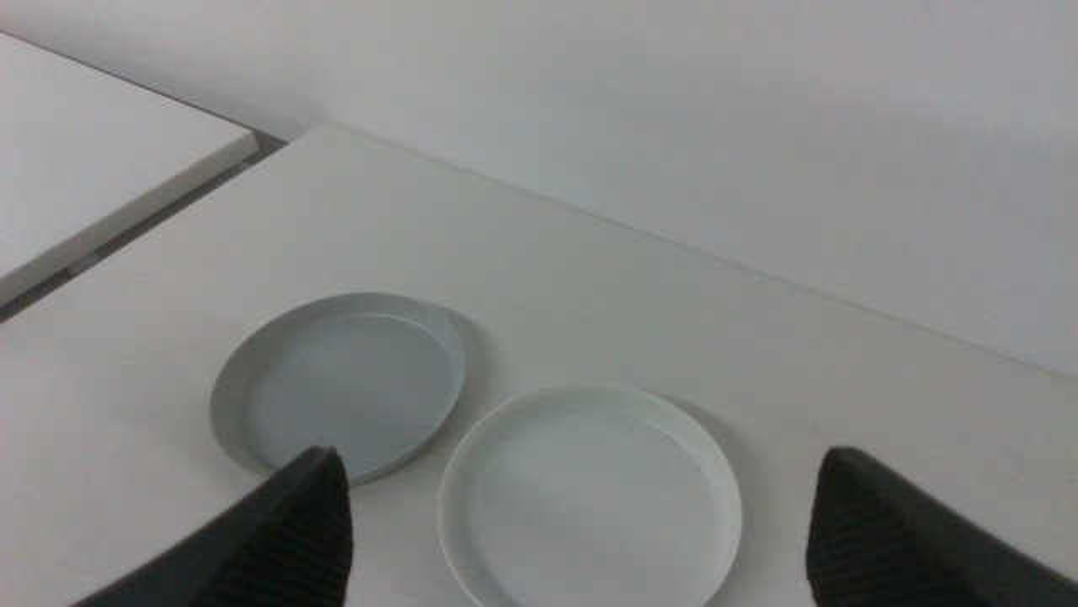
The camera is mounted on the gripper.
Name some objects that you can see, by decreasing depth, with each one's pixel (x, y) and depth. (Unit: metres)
1. gray plate: [373, 378], 0.584 m
2. white plate: [581, 494], 0.499 m

